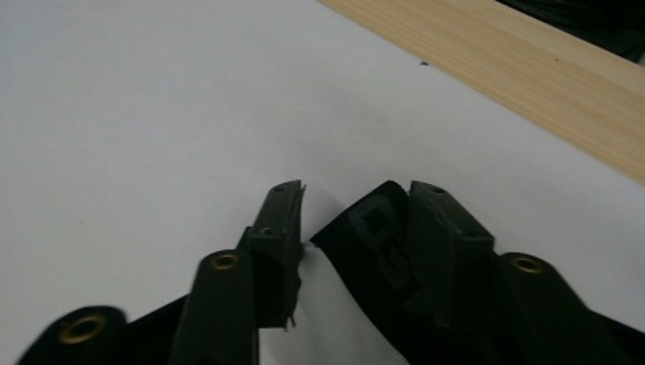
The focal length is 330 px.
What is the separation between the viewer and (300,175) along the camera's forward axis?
126 millimetres

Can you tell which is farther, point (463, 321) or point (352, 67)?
point (352, 67)

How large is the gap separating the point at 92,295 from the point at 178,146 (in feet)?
0.199

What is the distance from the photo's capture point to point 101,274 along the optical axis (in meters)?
0.110

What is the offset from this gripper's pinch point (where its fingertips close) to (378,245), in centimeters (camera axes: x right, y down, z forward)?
(0.8, 1.3, -1.1)

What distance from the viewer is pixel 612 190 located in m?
0.121

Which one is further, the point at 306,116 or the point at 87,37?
the point at 87,37

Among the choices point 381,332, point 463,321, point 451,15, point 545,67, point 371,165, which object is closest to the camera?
point 463,321

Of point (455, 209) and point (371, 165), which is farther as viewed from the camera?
point (371, 165)

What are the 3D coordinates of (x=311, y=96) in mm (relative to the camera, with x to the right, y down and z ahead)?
(-5, -38, 145)

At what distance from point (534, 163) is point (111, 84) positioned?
0.185m

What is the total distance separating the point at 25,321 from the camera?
10.4 centimetres

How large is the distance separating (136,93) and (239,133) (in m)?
0.055

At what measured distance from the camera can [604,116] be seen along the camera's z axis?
164 mm

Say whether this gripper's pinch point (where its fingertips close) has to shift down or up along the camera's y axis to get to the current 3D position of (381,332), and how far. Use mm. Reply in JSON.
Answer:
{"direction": "down", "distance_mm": 37}

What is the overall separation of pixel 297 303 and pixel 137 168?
0.273ft

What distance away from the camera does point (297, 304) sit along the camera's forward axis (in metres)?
0.101

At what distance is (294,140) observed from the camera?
13.4 centimetres

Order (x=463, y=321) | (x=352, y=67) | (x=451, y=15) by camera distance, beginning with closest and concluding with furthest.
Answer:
(x=463, y=321), (x=352, y=67), (x=451, y=15)

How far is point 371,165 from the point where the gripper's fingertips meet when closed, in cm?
2.3

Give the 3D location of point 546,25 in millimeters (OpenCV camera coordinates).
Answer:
(135, -95, 198)

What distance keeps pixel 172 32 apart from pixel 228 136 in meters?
0.075

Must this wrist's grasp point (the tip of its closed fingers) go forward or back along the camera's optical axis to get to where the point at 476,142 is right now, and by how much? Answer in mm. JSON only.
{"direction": "forward", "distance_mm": 19}

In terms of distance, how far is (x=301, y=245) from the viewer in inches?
4.35

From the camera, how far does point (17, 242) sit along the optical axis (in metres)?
0.116

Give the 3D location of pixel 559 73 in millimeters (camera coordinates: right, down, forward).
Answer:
(129, -59, 178)
